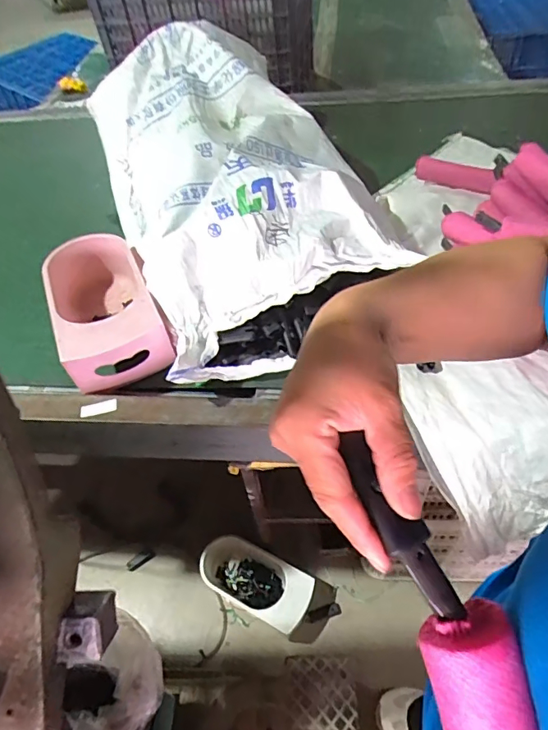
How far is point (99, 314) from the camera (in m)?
0.737
